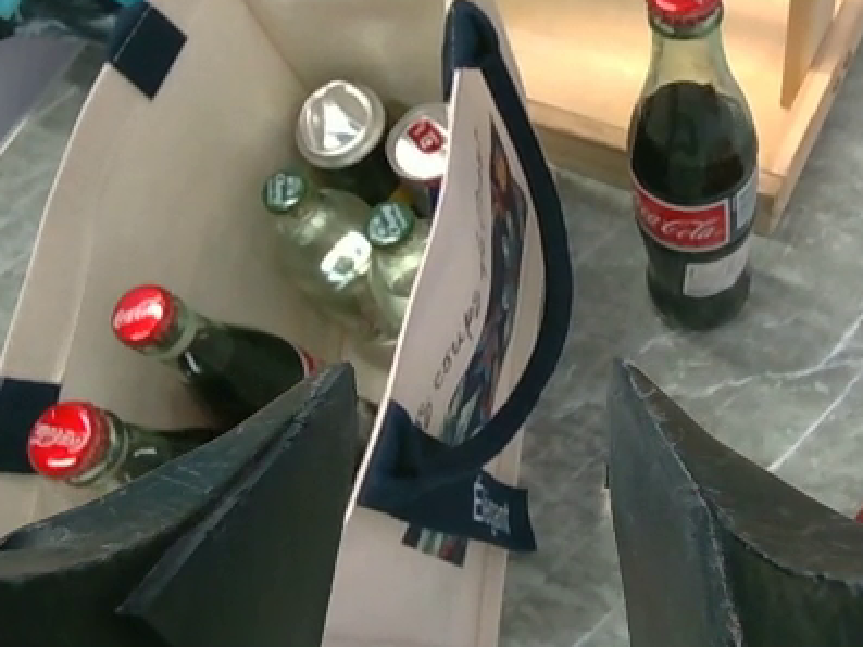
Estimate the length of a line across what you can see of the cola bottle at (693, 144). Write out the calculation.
Physical size ≈ 5.8 cm
Opposite edges: (629, 144), (757, 144)
Size in the image = 757 − 629 = 128 px
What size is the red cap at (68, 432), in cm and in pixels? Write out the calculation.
Physical size ≈ 2.6 cm
Opposite edges: (68, 402), (68, 478)
Size in the image = 478 − 402 = 76 px
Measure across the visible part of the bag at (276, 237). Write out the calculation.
Physical size ≈ 25.0 cm
Opposite edges: (62, 163), (563, 337)
Size in the image = √((563 − 62)² + (337 − 163)²) = 530 px
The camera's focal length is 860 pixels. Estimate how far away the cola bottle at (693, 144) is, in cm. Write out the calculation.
Depth = focal length × physical size ÷ size in the image = 860 × 5.8 ÷ 128 = 39.0 cm
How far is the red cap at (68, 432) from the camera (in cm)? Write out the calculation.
Depth = focal length × physical size ÷ size in the image = 860 × 2.6 ÷ 76 = 29.4 cm
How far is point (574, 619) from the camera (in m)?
0.497
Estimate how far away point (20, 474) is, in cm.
33.3
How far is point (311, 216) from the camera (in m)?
0.469
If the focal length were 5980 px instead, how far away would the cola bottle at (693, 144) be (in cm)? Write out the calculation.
Depth = focal length × physical size ÷ size in the image = 5980 × 5.8 ÷ 128 = 271.0 cm
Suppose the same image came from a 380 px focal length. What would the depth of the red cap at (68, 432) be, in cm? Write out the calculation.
Depth = focal length × physical size ÷ size in the image = 380 × 2.6 ÷ 76 = 13.0 cm
